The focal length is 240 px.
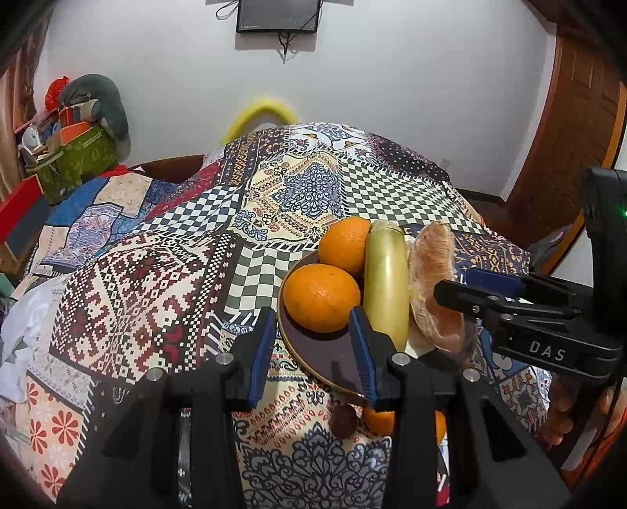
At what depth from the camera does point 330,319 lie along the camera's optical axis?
177 mm

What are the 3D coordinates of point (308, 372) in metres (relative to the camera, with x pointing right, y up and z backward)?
(-0.005, -0.094, -0.173)

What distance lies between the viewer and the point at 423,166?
1.760ft

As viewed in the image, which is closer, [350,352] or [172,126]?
[350,352]

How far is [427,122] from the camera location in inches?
50.19

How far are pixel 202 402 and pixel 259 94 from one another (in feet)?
4.53

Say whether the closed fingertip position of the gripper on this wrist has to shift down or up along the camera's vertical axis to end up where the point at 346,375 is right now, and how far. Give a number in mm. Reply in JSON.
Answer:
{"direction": "down", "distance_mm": 56}

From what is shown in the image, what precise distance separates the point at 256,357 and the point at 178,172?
0.83m

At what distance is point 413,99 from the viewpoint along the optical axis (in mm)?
1159

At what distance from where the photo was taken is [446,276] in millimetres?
161

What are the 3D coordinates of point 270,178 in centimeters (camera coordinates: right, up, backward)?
(-7.6, 12.7, -39.6)

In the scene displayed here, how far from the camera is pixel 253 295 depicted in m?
0.22

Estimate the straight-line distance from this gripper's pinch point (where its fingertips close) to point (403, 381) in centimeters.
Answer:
7.0

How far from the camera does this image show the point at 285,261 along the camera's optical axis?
0.850 ft

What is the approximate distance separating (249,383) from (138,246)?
0.913ft

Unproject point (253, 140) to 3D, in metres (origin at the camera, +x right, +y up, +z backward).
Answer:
(-0.144, 0.265, -0.516)

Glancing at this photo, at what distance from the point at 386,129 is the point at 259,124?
0.76 metres

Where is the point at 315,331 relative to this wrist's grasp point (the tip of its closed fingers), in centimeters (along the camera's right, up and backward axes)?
(0.1, -2.8, -5.3)

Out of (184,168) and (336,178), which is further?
(184,168)

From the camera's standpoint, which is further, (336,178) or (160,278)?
(336,178)

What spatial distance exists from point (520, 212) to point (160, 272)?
2347 millimetres

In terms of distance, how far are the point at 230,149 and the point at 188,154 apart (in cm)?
91.1

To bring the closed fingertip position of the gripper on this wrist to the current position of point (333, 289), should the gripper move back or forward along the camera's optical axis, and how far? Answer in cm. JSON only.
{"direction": "forward", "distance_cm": 5.3}

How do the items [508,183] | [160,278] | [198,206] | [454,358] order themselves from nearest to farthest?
[454,358] → [160,278] → [198,206] → [508,183]

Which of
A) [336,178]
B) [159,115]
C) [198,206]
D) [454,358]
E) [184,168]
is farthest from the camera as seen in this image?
[159,115]

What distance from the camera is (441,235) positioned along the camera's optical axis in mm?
167

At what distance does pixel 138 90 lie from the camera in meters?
0.85
